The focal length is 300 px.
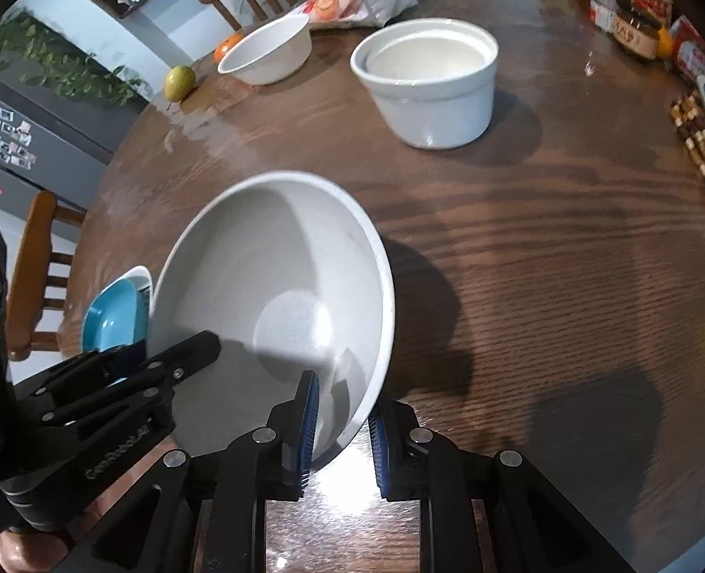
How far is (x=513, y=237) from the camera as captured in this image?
0.14 metres

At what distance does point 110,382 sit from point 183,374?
2.23 inches

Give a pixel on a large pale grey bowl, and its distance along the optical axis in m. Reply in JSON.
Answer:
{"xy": [273, 272], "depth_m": 0.168}

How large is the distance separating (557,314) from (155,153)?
19.58 inches

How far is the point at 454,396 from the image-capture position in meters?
0.13

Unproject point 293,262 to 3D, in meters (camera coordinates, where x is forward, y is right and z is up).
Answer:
(0.164, -0.033, 0.014)

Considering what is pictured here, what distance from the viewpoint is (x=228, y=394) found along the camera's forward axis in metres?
0.15

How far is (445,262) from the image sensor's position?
153mm

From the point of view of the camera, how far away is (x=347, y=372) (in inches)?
5.47

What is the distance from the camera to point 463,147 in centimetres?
16.9

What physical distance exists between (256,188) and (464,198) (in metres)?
0.12

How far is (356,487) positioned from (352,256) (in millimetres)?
121

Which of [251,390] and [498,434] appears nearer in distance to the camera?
[498,434]

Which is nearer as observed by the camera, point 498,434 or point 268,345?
point 498,434

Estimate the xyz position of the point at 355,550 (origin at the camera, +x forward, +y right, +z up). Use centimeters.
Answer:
(11.9, 0.3, -14.9)

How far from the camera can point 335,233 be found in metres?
0.14

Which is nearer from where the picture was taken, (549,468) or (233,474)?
(233,474)

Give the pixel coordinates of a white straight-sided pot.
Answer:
(427, 79)

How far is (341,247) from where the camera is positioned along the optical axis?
14.2 cm
